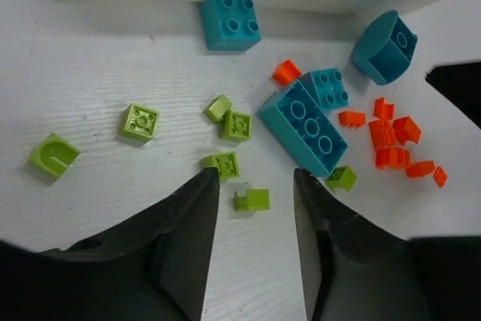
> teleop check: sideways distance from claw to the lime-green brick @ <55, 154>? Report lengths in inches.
3.9 in to the left or so.
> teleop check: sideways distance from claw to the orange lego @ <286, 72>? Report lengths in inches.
0.6 in to the right or so.
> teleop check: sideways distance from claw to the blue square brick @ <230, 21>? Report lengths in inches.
0.9 in to the left or so.
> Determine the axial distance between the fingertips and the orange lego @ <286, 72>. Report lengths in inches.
5.2 in ahead.
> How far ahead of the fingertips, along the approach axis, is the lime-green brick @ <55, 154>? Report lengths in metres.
About 0.022 m.
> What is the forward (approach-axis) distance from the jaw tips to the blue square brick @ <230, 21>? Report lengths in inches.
Approx. 4.9 in.
